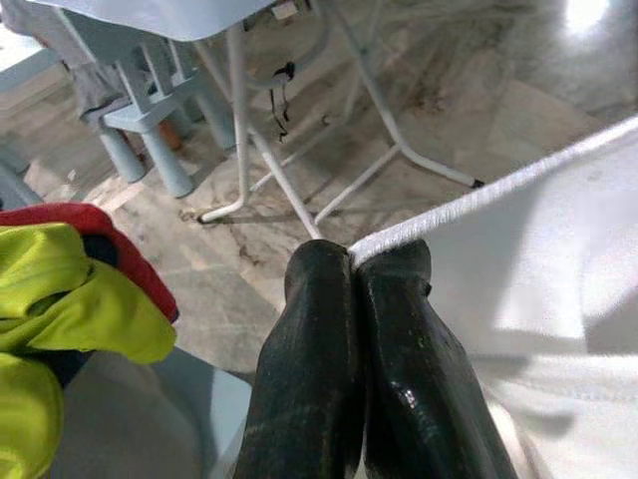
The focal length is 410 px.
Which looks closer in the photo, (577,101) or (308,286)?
(308,286)

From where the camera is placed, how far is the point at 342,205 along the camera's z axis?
1.063 meters

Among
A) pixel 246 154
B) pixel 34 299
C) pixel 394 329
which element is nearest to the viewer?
pixel 394 329

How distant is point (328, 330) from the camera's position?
0.203 feet

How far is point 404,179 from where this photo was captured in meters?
1.078

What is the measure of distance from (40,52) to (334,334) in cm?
133.2

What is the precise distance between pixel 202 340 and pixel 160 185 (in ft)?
1.863

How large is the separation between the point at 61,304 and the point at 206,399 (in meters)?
0.328

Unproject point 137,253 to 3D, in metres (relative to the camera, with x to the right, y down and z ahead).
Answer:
(-0.201, 0.017, 0.437)

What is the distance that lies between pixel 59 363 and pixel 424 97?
1.257 metres

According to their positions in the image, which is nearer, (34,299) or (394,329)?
(394,329)

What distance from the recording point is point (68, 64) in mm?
1004

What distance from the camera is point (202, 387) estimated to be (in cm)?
55.7

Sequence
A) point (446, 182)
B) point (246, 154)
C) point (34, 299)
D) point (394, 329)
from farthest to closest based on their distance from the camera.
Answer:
point (446, 182) > point (246, 154) > point (34, 299) > point (394, 329)

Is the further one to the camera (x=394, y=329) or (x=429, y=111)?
(x=429, y=111)

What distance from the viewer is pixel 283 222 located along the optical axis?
3.490 feet

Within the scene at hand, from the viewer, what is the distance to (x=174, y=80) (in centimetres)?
111.5

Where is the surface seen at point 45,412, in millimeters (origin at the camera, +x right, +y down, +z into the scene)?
(-169, 105, 247)

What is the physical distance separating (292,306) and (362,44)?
0.940 metres

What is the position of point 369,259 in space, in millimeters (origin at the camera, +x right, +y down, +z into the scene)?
(9, 4, 82)

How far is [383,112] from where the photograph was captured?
935 millimetres

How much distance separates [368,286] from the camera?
0.074 meters

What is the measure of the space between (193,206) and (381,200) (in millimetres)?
526
